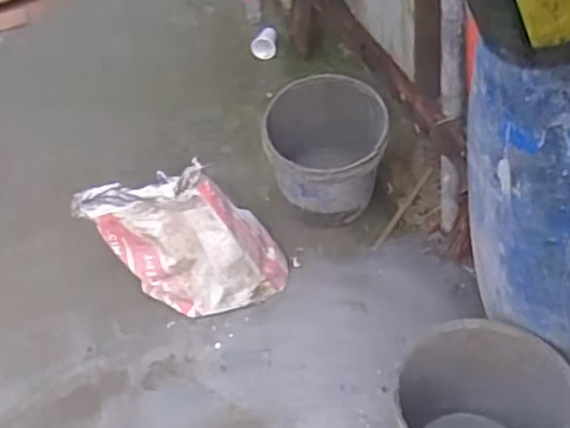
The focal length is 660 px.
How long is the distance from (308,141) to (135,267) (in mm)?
543

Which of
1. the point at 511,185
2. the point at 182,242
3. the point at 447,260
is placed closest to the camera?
the point at 511,185

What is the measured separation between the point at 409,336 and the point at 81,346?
0.83 m

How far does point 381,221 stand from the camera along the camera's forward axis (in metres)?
1.77

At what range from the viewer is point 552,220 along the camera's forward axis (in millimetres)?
927

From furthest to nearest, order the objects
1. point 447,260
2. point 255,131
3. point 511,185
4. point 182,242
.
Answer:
point 255,131 > point 447,260 > point 182,242 > point 511,185

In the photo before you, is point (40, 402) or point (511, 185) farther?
point (40, 402)

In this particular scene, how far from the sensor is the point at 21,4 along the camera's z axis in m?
2.57

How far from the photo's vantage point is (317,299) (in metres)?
1.67

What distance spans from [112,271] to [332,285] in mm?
605

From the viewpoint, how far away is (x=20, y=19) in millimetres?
2530

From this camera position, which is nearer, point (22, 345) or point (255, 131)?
point (22, 345)

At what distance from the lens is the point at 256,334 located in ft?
5.32

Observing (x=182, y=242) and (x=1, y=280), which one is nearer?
(x=182, y=242)

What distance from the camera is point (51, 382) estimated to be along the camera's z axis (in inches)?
64.30

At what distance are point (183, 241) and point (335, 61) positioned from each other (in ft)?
2.81

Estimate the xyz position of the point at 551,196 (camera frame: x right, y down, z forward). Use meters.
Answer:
(0.362, -0.023, 0.902)

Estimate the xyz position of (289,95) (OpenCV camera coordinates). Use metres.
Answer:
(0.011, -0.287, 1.604)

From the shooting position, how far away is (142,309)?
172.4 centimetres

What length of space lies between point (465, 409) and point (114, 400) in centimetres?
80.1

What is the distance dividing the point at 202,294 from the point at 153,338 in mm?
183

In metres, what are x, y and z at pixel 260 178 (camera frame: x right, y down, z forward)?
(-0.072, -0.104, 1.914)

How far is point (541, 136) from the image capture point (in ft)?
2.82
